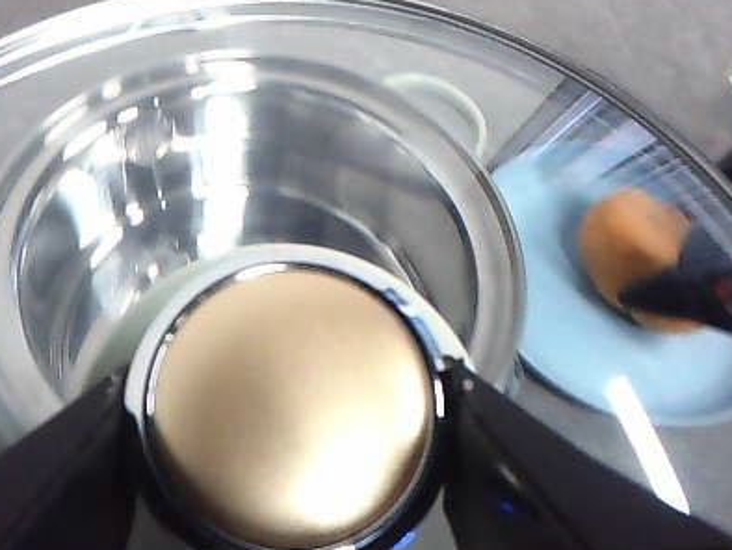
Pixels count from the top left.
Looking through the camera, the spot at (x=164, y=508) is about 105 mm away.
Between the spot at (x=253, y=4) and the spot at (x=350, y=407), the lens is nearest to the spot at (x=350, y=407).
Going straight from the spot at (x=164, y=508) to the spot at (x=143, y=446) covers 8 mm.
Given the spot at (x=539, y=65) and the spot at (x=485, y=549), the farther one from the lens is the spot at (x=539, y=65).
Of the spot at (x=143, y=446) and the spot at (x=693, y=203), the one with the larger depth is the spot at (x=693, y=203).
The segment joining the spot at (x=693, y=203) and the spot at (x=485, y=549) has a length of 112 mm.
